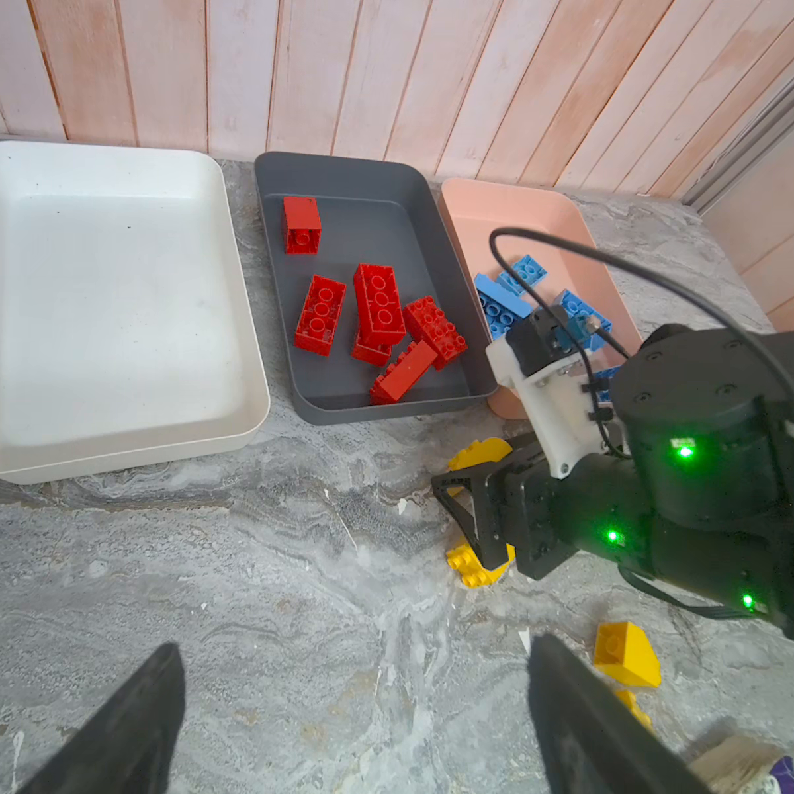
What's the spacing between the jaw tips and the white tray at <106, 165>?
1. 447 mm 2. 307 mm
Answer: 1.
How far should the end effector advance along its axis to be level with the grey tray at <352, 227>?
1. 220 mm 2. 909 mm 3. 447 mm
Answer: 3.
